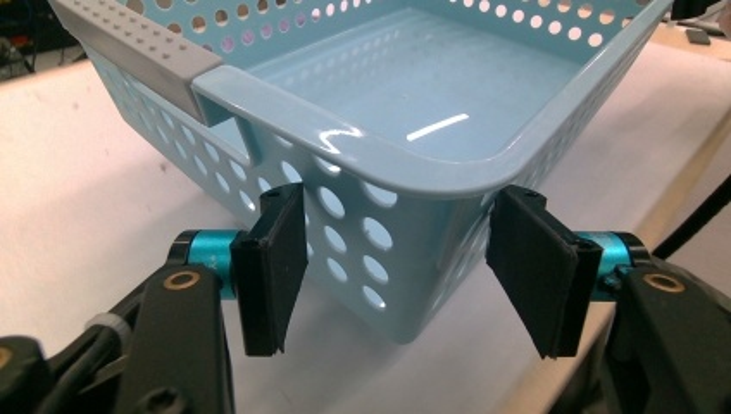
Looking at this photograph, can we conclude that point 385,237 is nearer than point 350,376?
Yes

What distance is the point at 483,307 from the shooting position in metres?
0.189

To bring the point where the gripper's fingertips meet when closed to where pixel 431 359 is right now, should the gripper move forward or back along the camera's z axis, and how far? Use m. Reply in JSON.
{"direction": "forward", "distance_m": 0.059}

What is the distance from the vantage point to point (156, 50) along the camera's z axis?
0.369ft

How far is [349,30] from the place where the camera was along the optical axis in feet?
1.043

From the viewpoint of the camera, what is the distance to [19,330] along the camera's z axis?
0.186 m

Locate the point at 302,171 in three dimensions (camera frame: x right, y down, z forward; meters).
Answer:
(-0.017, -0.010, 0.103)

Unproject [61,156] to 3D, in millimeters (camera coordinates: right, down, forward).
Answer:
(-240, -40, 292)

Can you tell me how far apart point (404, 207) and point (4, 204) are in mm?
305

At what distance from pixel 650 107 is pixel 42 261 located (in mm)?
463

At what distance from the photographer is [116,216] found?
0.241 metres

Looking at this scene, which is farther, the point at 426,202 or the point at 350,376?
the point at 350,376

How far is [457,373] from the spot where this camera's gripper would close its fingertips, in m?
0.096

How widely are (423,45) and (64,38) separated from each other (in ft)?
8.747

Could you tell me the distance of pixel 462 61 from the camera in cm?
29.0

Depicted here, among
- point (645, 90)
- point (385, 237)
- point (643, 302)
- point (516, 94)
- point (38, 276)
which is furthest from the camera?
point (645, 90)

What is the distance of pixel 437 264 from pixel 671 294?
47 millimetres

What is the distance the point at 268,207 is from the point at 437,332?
0.407ft

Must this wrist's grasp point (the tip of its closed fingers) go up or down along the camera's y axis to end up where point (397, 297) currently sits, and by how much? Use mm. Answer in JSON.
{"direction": "down", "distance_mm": 25}

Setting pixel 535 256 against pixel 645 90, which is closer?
pixel 535 256

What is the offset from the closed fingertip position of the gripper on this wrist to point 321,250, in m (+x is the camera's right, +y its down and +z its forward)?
(-0.026, 0.014, 0.023)

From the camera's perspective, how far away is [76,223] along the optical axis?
0.238m

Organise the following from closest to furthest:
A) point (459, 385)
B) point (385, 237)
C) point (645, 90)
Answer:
point (385, 237) < point (459, 385) < point (645, 90)

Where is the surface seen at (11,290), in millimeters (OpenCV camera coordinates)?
(-194, 46, 203)

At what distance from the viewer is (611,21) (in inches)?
10.66

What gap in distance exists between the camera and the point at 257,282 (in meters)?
0.075

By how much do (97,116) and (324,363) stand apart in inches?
12.40
